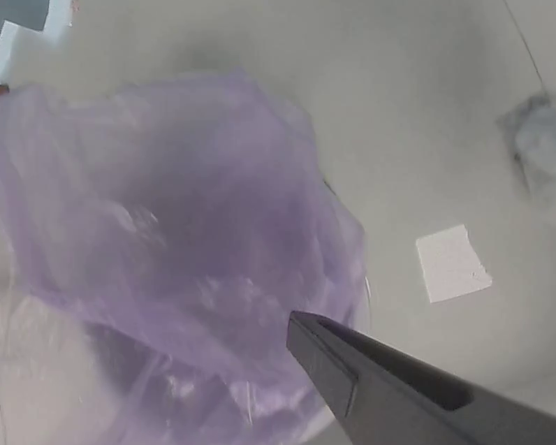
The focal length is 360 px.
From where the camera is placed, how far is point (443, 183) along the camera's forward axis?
407mm

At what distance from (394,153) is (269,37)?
196 mm

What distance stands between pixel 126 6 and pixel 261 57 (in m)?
0.227

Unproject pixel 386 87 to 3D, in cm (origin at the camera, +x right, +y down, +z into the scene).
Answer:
(12.7, -14.1, 40.3)

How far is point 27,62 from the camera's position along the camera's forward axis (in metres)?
0.496

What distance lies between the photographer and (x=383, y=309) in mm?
447

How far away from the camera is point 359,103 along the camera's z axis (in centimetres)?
41.5

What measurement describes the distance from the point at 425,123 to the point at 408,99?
0.031 meters

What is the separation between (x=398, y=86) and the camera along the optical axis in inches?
15.69

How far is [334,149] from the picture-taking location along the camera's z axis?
1.415ft

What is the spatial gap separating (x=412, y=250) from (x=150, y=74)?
398 millimetres

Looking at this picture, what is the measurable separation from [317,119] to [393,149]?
9.2 cm

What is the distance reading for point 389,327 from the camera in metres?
0.446

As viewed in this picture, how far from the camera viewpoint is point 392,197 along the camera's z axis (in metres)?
0.429

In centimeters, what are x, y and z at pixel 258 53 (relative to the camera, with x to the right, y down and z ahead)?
(-1.5, -20.2, 41.9)

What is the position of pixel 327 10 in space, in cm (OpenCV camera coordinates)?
(7.1, -23.5, 39.1)

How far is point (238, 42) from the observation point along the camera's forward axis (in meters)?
0.420

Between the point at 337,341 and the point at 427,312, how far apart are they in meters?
0.388
